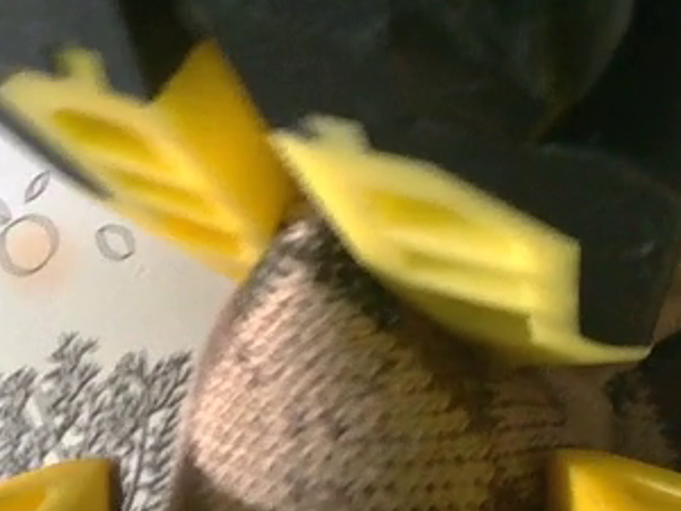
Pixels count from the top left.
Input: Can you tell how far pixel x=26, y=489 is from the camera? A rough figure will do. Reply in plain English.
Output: Roughly 85 mm.
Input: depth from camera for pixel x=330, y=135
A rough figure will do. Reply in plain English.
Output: Close to 52 mm.
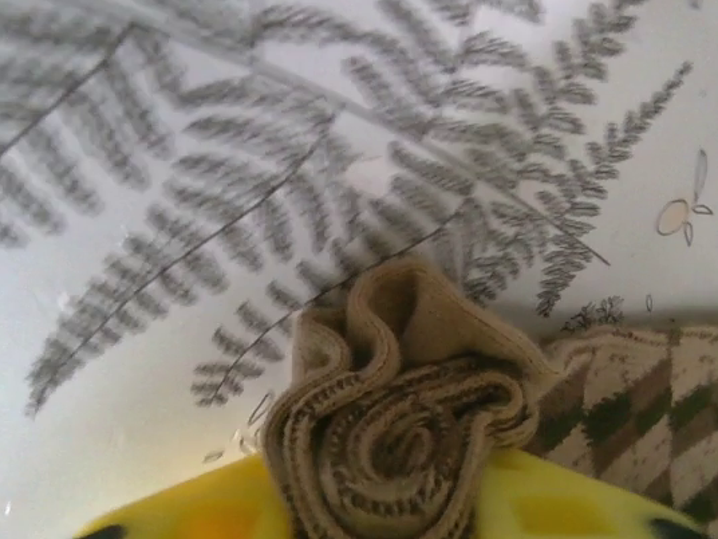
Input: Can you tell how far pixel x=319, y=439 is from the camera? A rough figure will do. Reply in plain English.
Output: Roughly 69 mm.
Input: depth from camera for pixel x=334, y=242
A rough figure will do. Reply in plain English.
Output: Close to 75 mm.
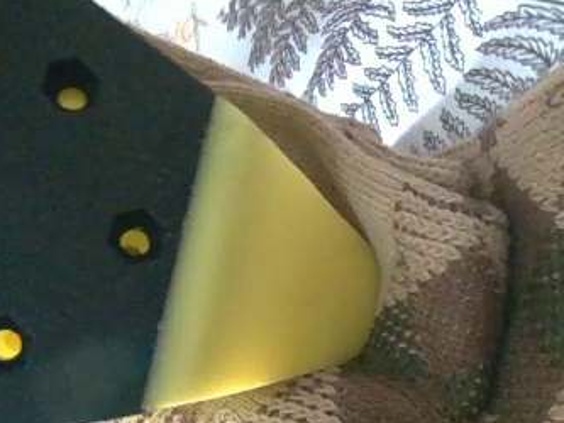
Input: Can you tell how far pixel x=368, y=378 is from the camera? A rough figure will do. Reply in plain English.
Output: Roughly 82 mm.
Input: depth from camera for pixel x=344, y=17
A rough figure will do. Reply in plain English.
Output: Close to 135 mm.
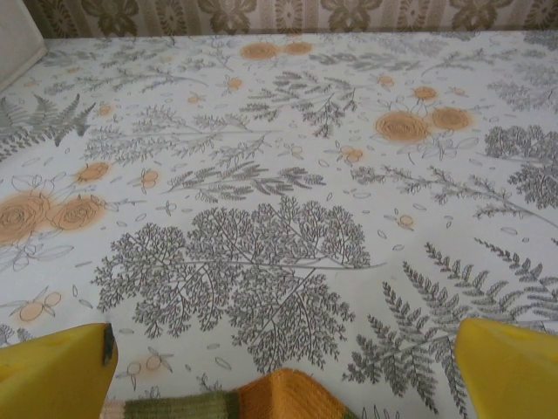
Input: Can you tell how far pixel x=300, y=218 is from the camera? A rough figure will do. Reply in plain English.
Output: Roughly 211 mm.
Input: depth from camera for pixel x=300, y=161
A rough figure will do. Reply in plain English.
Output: Close to 245 mm.
